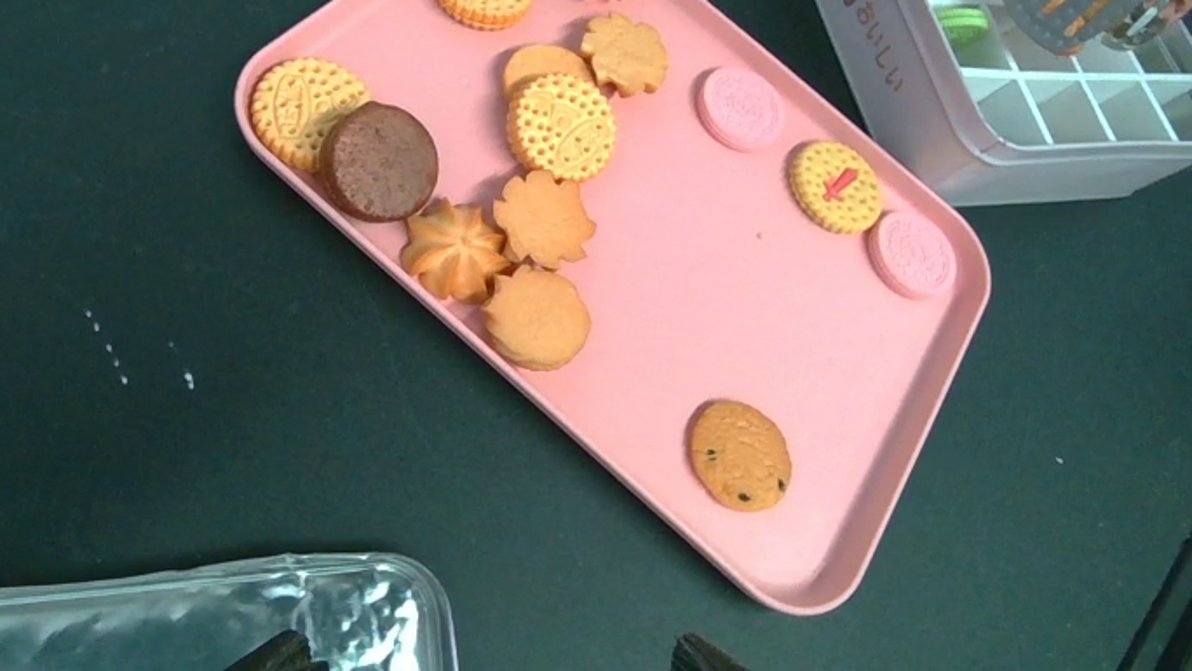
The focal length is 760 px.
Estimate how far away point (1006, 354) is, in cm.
35.8
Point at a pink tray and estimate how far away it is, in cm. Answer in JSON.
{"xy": [745, 309], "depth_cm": 32.5}
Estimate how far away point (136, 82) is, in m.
0.292
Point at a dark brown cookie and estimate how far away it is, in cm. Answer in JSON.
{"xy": [380, 161], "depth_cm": 27.8}
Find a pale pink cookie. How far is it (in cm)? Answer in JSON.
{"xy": [739, 108], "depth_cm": 36.1}
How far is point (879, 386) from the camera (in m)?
0.329
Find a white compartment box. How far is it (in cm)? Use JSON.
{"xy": [1022, 126], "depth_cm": 36.9}
